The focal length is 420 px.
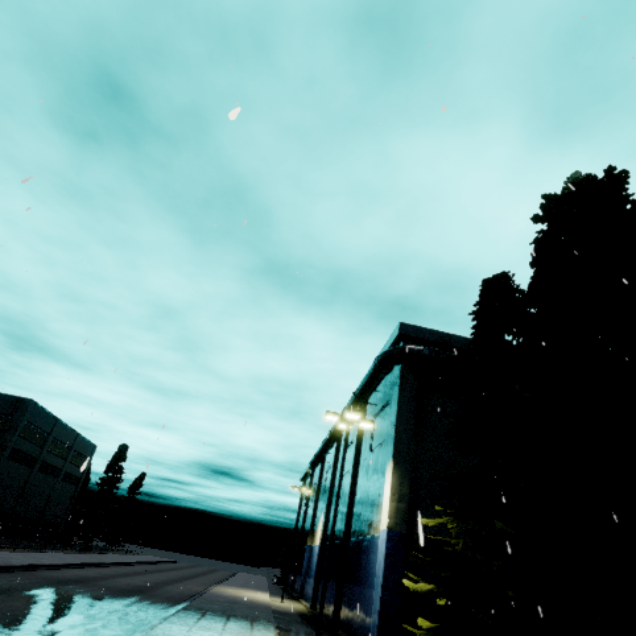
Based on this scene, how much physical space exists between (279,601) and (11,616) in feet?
89.8

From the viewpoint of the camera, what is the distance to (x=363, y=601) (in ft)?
68.6

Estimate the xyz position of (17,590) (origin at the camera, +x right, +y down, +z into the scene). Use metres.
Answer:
(-14.36, 13.22, 19.82)

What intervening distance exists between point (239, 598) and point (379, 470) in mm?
17678

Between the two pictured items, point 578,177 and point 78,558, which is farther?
point 78,558

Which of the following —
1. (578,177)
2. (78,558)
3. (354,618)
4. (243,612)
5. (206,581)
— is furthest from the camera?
(206,581)

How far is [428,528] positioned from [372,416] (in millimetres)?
10488

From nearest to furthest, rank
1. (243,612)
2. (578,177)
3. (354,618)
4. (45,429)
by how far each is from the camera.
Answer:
(578,177)
(354,618)
(243,612)
(45,429)

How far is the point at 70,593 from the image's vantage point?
21758mm

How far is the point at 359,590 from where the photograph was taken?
72.4 feet

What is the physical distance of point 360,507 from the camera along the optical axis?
86.3ft

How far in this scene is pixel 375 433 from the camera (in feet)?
91.1

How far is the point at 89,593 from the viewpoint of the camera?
2284cm

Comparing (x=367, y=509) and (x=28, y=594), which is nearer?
(x=28, y=594)

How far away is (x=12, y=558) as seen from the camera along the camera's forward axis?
30155 mm

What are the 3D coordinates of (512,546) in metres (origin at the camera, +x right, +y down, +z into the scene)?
(3.55, 4.20, 7.29)

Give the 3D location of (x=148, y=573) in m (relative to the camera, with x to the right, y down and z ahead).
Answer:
(-17.30, 26.51, 42.13)

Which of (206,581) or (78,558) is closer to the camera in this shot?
(78,558)

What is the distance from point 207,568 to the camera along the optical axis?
7600 cm

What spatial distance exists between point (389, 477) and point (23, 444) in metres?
51.3

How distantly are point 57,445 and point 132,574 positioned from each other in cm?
3041

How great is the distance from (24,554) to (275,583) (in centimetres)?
4185

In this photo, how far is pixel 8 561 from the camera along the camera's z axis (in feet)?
92.3
